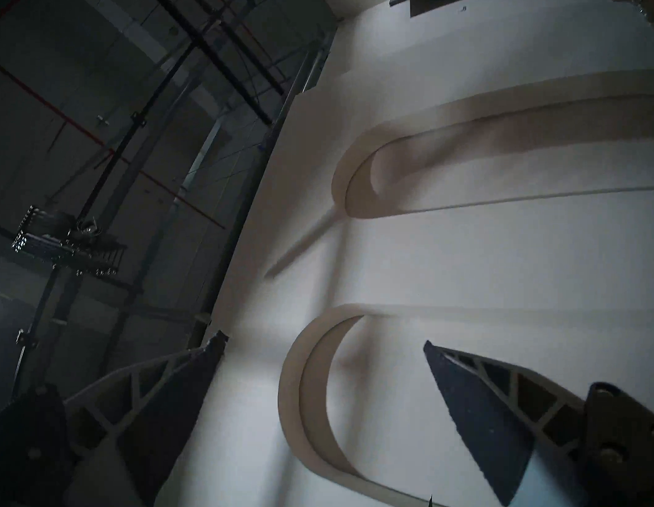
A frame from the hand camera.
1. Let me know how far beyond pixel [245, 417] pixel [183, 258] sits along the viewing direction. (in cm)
It's 193 centimetres farther away.
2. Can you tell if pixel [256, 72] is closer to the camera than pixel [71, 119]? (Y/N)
N
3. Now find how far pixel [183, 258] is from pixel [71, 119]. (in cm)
About 207 centimetres apart.
